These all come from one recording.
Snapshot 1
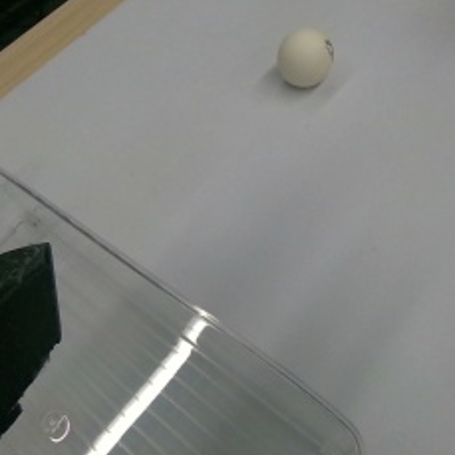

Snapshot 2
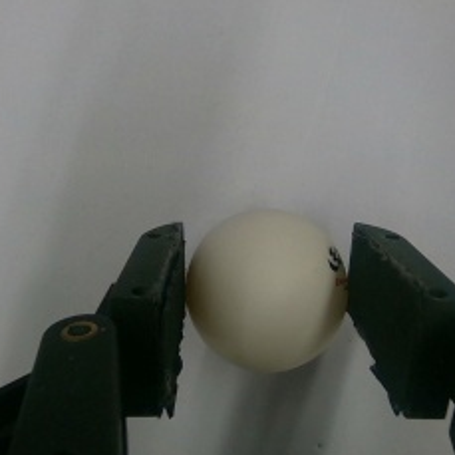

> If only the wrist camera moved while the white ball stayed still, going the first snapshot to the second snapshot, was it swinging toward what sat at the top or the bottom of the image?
the top
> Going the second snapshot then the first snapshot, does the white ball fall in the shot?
no
